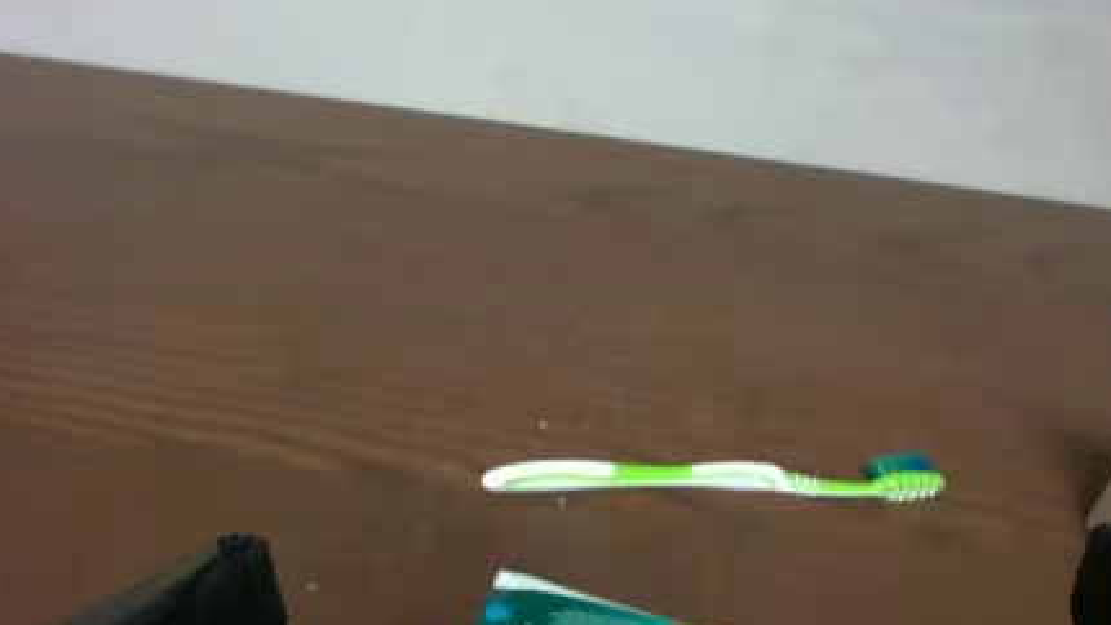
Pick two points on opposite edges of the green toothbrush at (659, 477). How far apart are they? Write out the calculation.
Real size ≈ 18.8 cm
Endpoints: (484, 477), (941, 477)
Size in the image = 941 − 484 = 457 px
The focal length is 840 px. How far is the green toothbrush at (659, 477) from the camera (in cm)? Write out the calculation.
Distance from the camera = focal length × real size ÷ size in the image = 840 × 18.8 ÷ 457 = 34.6 cm
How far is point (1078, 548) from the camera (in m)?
0.33
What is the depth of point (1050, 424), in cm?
40.0
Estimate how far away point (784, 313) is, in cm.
44.9
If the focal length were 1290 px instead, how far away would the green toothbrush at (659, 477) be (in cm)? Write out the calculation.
Distance from the camera = focal length × real size ÷ size in the image = 1290 × 18.8 ÷ 457 = 53.1 cm
